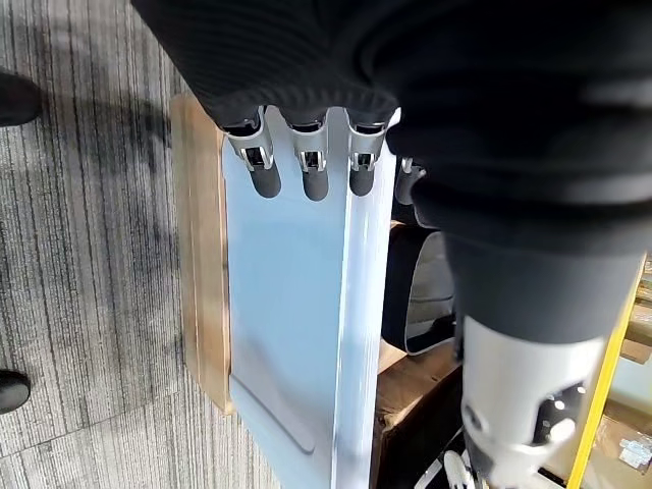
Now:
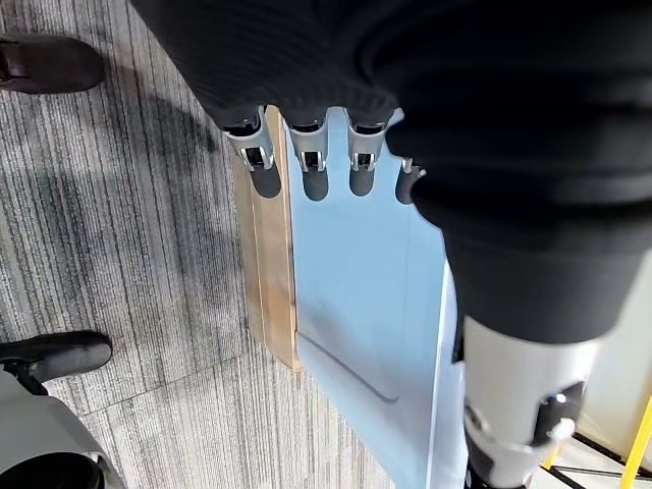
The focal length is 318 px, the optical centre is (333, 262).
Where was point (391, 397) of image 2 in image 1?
[308, 449]
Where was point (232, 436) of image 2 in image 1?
[163, 478]
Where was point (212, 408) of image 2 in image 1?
[141, 449]
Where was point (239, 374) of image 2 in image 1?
[173, 412]
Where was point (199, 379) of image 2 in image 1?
[127, 419]
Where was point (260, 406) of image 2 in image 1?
[195, 446]
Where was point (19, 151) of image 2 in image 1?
out of view
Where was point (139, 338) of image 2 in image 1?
[61, 377]
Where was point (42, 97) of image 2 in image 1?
out of view
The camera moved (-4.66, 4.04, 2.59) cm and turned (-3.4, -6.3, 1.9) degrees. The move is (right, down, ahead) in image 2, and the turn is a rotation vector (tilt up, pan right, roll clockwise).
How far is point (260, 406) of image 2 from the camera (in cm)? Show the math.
In image 1: (195, 446)
Lens distortion: small
Corrected for the turn = (195, 446) rotated by (3.4, 6.3, -1.9) degrees = (244, 419)
Parallax in x = 244 - 260 = -16 px
Pixels from centre = 244 - 333 = -89 px
Depth = (focal length * move right - pixels from centre * move ahead) / parallax = (318 * (-4.66) - (-89) * 2.59) / (-16) = (-1481.88 - (-230.51)) / (-16) = -1251.37 / (-16) = 78.2 cm
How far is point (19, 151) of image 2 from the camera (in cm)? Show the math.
In image 1: out of view, so can't triangulate
Depth by eye: about 45.6 cm
